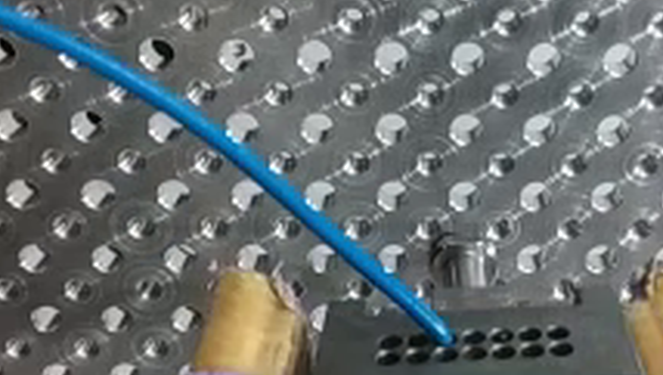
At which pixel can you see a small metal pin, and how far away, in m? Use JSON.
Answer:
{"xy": [466, 258], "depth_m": 0.301}

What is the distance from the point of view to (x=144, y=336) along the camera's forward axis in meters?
0.332

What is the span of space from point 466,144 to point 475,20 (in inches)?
1.60

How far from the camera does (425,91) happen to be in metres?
0.291

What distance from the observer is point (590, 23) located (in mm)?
278

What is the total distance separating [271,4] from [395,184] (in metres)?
0.069

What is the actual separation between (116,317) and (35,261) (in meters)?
0.032

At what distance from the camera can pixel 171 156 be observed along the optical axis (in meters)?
0.304

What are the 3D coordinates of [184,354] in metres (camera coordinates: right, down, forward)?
(-0.050, 0.058, 0.335)

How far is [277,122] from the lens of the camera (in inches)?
11.68

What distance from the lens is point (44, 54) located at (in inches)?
11.46

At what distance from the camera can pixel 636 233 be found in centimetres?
30.8

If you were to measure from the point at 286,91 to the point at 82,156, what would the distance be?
0.067 m

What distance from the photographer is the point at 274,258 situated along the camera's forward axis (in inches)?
12.50

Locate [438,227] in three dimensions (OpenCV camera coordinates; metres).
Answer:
(0.035, 0.014, 0.309)
